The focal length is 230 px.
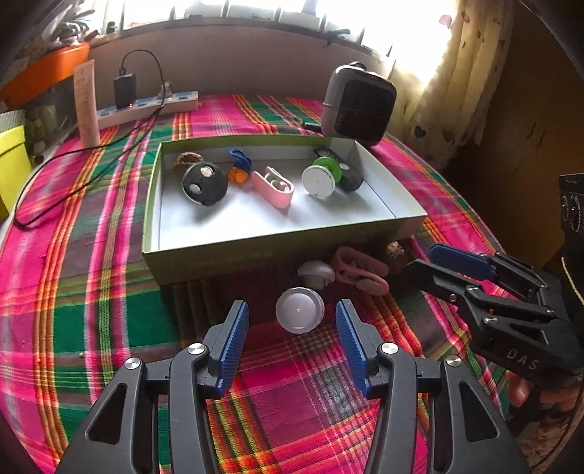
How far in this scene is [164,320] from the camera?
121 mm

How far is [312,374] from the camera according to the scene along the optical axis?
121 mm

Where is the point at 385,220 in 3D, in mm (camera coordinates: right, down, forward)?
(75, -22, 168)

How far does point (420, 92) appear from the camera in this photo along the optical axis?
0.555 metres

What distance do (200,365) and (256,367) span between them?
0.059m

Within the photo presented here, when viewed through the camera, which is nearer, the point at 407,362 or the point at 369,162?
the point at 407,362

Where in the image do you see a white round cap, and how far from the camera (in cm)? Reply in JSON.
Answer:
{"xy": [300, 310], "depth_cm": 12.4}

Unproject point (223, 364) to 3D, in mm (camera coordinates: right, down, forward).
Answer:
(-24, 41, 69)

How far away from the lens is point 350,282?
0.161 m

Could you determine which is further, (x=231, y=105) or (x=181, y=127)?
(x=231, y=105)

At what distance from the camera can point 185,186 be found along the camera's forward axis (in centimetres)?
16.7

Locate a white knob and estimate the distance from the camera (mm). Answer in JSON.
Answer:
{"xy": [316, 274], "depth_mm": 143}

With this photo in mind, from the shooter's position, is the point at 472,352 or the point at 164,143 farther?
the point at 164,143

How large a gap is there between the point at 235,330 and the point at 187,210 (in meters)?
0.128

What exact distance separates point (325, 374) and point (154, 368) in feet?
0.323

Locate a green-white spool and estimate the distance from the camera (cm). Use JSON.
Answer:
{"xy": [321, 179], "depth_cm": 21.0}

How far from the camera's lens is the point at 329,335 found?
13.9 cm

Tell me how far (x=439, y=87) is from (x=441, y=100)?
5.1 centimetres

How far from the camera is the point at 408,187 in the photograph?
29.9 cm

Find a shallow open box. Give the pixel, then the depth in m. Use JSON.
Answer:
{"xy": [256, 252], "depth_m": 0.139}

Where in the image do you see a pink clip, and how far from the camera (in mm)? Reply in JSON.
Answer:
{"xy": [360, 270], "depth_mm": 157}

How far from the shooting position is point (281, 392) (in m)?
0.110

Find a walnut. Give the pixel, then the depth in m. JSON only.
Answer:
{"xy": [396, 252], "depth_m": 0.161}
